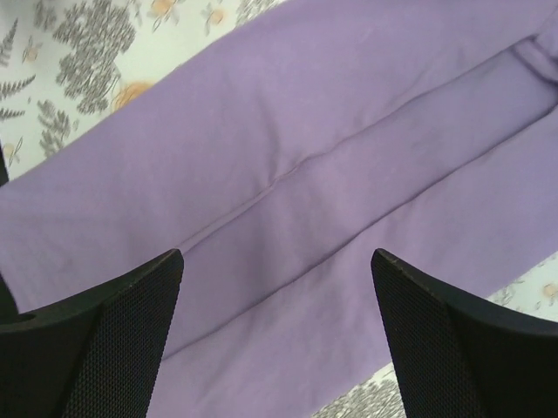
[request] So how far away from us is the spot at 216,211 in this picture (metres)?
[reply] The spot at 216,211 sits about 0.252 metres away.
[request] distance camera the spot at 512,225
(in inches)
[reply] The camera is 9.9 inches from the spot at 512,225.
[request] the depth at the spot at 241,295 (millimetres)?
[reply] Roughly 254 millimetres.
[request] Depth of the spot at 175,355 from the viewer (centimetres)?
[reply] The spot at 175,355 sits about 25.4 centimetres away.
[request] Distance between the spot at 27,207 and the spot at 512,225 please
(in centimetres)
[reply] 36.1 centimetres or so.
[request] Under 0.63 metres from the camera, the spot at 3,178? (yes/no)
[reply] Yes.
